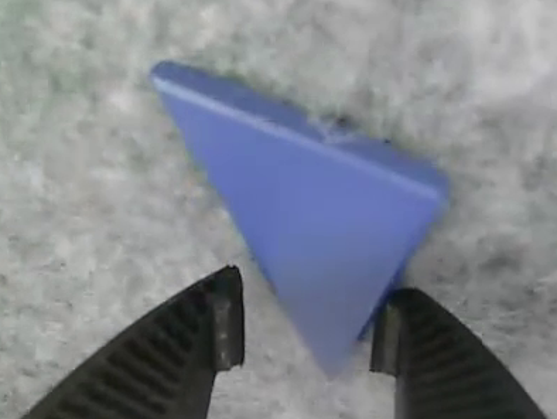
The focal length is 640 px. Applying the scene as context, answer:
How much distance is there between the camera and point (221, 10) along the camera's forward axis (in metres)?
0.10

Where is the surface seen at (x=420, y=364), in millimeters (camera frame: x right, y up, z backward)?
(22, -24, -99)

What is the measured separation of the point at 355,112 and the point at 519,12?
0.090 feet

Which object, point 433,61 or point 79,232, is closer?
point 433,61

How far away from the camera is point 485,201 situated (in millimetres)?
105

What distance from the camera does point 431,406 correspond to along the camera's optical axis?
0.297 ft

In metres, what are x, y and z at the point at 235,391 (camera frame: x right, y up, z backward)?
(-0.009, -0.040, -0.141)

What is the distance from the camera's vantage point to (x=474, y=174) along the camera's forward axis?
4.03 inches

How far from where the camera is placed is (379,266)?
107 millimetres

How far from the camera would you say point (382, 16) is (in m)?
0.09

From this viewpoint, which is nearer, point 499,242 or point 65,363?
point 499,242

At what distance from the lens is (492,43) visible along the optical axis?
0.09 meters

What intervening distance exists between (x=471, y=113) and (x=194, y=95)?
1.67 inches

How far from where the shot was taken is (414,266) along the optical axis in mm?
114

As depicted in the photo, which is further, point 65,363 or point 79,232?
point 65,363

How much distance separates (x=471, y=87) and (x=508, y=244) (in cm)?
3.0

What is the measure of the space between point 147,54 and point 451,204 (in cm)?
5.5

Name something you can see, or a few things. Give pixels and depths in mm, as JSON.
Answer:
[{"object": "dark-blue triangle", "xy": [300, 180], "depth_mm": 101}]
